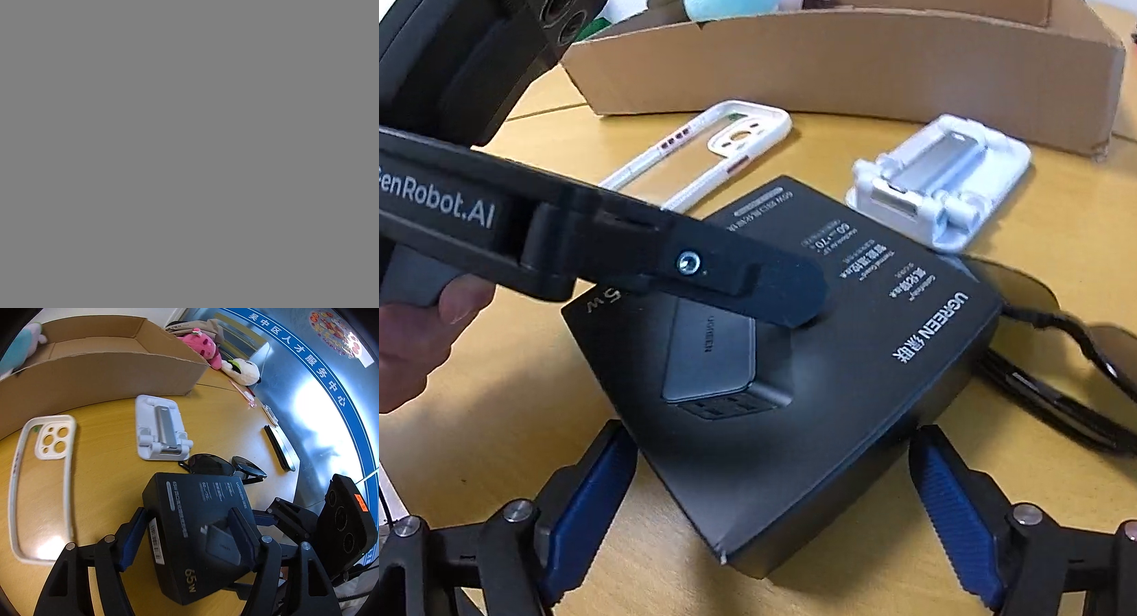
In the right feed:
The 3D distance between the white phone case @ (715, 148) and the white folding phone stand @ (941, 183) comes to 15.9 centimeters.
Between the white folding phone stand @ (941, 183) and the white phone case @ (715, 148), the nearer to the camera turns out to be the white folding phone stand.
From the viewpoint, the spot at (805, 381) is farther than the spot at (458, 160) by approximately 5.1 centimeters.
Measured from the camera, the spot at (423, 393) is 19.9 centimeters away.
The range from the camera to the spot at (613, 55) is 29.8 centimeters.
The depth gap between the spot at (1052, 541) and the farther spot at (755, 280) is 4.4 centimeters.
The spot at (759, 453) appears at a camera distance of 9.7 centimeters.
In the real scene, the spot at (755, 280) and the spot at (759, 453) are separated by 4.2 centimeters, point to point.
